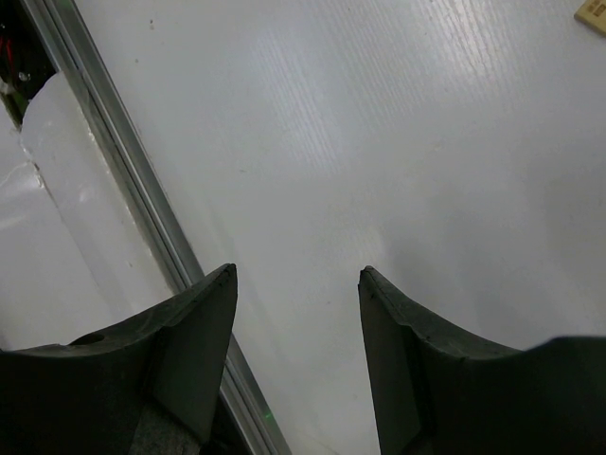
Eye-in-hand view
**Estimate how far from the lens pixel (39, 193) is. Answer in a sentence.**
The camera is 52.0 cm from pixel (39, 193).

**I want to know how far pixel (428, 200) is from the camera. Tell me briefly.**
Approximately 27.6 cm.

**What depth does the camera see pixel (258, 36) at? Answer in a sentence.**
The camera is 30.1 cm from pixel (258, 36).

